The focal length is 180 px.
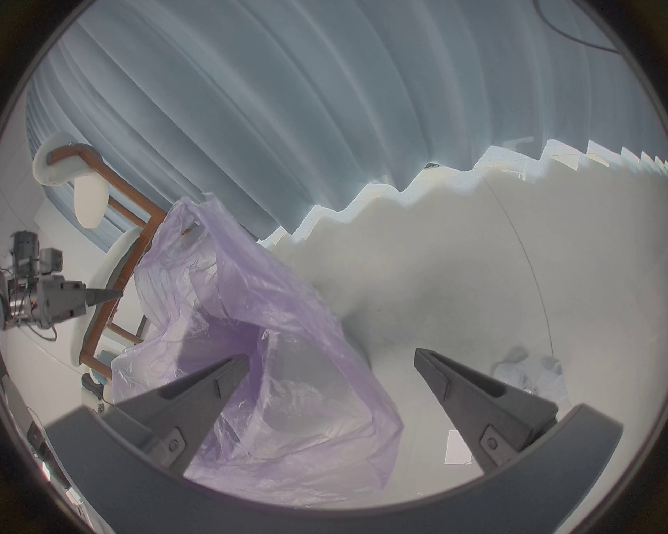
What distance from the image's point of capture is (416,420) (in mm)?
196

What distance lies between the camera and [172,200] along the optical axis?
553mm

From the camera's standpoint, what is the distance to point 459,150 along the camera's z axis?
32.6 cm

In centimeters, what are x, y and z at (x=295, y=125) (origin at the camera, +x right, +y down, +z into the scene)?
(-8.6, -32.2, 34.0)

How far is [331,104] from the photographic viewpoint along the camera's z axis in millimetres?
336

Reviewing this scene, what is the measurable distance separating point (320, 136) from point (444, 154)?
31.3 cm

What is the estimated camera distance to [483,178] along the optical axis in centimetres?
33.6

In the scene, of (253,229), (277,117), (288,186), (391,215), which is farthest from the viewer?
(253,229)

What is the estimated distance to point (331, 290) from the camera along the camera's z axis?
424 millimetres

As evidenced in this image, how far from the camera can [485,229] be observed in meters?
0.29

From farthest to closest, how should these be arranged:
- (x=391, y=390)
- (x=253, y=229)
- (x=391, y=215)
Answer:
(x=253, y=229) > (x=391, y=215) > (x=391, y=390)

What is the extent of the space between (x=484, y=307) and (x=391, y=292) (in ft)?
0.56

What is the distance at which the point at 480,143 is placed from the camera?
276 millimetres

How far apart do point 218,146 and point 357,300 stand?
528mm

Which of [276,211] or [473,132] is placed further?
[276,211]

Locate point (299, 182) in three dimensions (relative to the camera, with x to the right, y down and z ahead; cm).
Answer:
(-10.9, -27.3, 54.0)

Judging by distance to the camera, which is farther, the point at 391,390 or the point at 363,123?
the point at 363,123

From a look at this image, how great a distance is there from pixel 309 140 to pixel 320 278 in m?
0.34

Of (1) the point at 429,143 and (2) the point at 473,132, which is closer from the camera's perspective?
(2) the point at 473,132

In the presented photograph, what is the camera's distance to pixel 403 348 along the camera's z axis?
0.896ft

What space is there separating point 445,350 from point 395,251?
22.6 cm

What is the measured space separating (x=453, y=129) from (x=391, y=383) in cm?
52.8

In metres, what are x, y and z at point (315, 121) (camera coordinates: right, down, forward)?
(-0.042, -0.341, 0.349)
